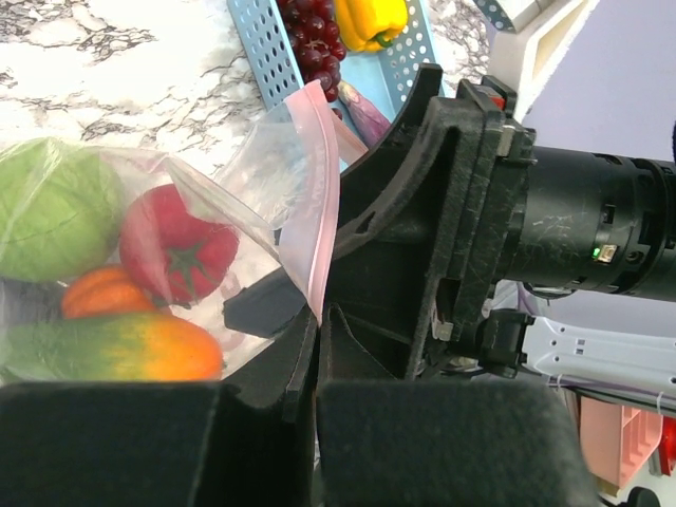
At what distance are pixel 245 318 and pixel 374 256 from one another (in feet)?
0.20

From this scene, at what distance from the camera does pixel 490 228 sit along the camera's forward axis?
0.13m

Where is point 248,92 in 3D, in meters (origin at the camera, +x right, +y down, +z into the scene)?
(-0.098, -0.176, 0.436)

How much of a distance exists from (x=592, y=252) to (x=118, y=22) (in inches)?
16.18

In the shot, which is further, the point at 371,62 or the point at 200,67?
the point at 371,62

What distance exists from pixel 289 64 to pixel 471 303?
1.046 feet

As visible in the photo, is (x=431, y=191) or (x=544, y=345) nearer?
(x=431, y=191)

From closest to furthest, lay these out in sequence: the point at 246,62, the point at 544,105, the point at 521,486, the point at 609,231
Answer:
the point at 521,486 < the point at 609,231 < the point at 246,62 < the point at 544,105

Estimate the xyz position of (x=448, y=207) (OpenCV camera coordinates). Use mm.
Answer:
(30, -15, 118)

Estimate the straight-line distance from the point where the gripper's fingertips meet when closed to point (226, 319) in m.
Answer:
0.04

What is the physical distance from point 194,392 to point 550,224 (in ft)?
0.48

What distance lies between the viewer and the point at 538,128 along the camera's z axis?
2.382 feet

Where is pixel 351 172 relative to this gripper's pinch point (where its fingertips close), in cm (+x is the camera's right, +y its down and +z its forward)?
(1.2, -6.3, 6.2)

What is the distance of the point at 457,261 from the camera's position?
0.413ft

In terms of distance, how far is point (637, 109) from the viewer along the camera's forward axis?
0.61 metres

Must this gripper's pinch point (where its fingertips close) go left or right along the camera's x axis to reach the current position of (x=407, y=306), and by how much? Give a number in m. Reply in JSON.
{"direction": "right", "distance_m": 0.030}

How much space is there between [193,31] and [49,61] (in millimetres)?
131

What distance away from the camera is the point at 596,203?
0.15 metres

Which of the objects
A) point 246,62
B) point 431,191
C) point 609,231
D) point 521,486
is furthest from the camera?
point 246,62

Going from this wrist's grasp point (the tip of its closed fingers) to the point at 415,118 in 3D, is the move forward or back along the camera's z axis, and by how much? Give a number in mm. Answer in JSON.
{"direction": "forward", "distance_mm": 48}

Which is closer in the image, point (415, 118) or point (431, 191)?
point (431, 191)

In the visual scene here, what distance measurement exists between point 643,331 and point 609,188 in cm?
73.5

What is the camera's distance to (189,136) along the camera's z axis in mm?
399

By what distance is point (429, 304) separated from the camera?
0.440ft

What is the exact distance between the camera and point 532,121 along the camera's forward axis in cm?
72.8

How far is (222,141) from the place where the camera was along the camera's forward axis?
419 millimetres

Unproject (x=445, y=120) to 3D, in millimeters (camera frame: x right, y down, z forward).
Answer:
(27, -35, 106)
